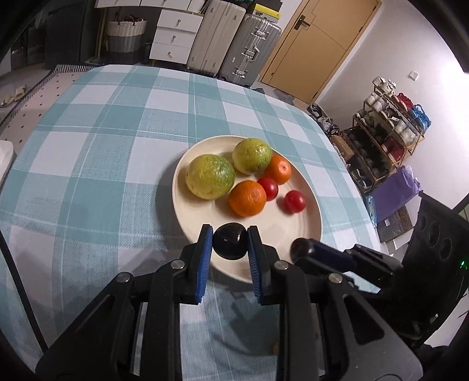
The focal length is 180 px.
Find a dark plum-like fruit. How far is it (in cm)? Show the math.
Location: (229, 241)
Edges: (230, 222), (230, 260)
Size in pixels = 260 - 222 = 38 px
Actual size ≈ 2.7 cm
Distance = focal length · actual size / size in pixels = 180 · 2.7 / 38 = 12.8 cm
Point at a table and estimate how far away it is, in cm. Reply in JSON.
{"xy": [88, 146], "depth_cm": 17.6}
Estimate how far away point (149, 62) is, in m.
1.23
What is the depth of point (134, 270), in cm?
13.1
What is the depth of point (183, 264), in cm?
7.8
